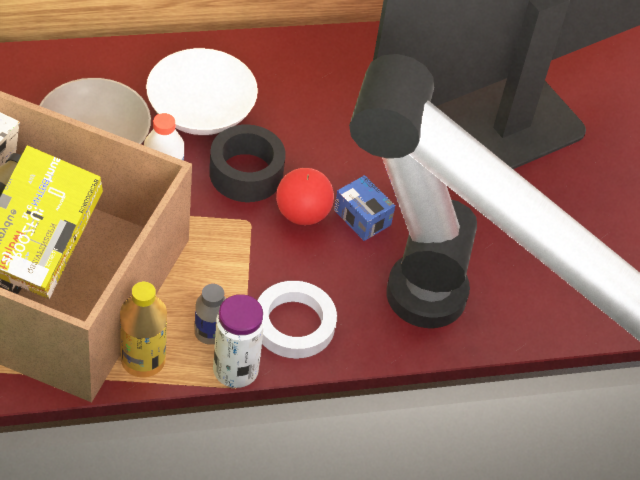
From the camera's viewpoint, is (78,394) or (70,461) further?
(78,394)

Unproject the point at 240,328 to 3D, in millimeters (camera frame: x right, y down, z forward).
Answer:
(-101, 112, 1885)

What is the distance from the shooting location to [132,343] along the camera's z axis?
1.930 meters

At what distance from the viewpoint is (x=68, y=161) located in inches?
82.41

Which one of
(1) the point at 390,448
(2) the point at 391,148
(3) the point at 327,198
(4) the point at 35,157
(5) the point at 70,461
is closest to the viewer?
(5) the point at 70,461

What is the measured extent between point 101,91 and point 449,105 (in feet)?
1.777

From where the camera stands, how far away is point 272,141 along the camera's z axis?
220.5 cm

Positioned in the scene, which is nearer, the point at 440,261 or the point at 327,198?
the point at 440,261

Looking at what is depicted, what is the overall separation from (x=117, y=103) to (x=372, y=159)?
1.304 ft

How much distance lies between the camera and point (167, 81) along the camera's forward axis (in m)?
2.291

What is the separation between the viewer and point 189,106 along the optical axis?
7.516 ft

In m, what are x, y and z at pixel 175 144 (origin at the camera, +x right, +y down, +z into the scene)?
(-0.202, -0.133, 2.075)

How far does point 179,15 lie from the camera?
2.423 m

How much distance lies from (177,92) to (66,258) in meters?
0.444

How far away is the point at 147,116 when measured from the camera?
2.225m

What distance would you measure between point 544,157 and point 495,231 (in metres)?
0.176

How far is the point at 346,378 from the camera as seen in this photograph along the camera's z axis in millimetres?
2022
